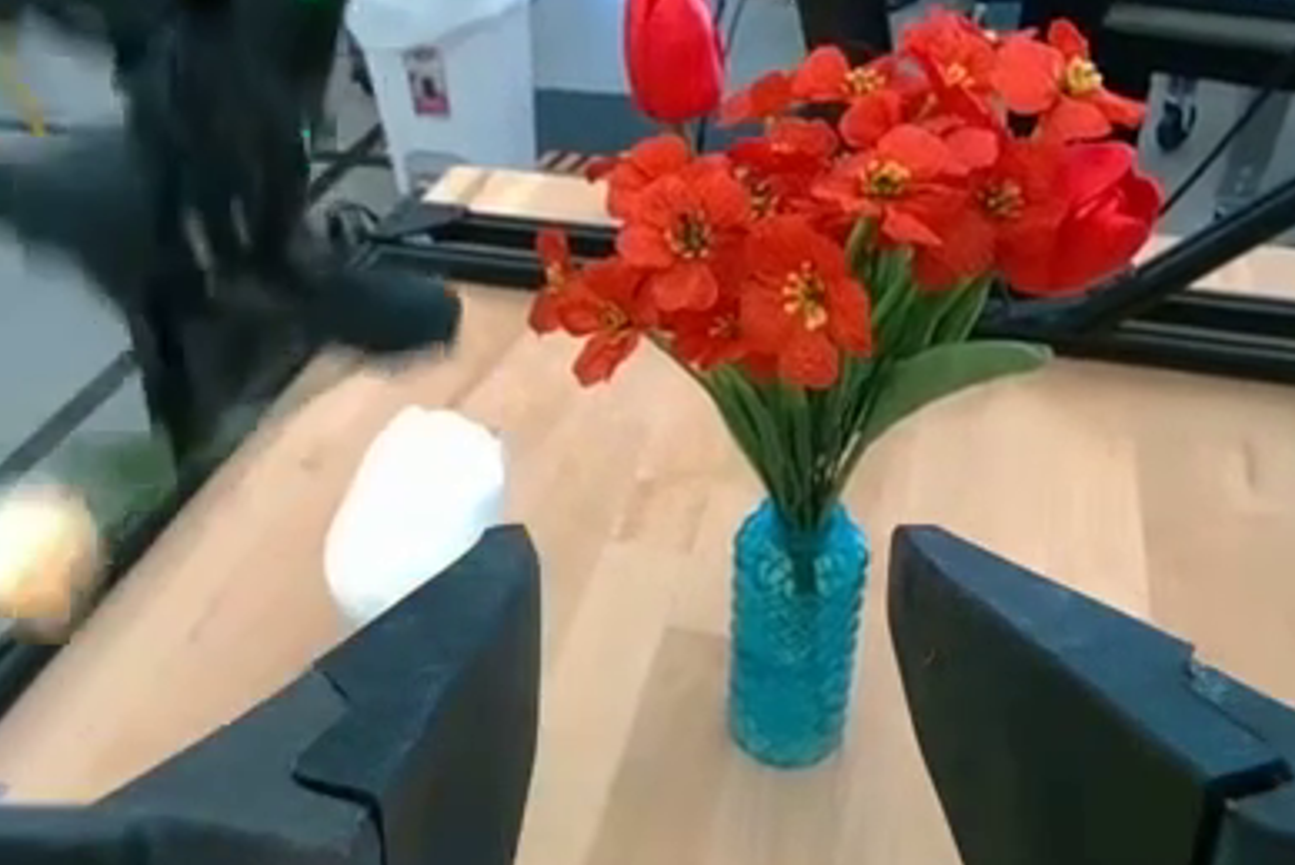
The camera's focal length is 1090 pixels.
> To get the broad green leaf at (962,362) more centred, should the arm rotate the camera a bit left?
no
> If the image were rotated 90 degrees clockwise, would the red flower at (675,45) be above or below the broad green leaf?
above
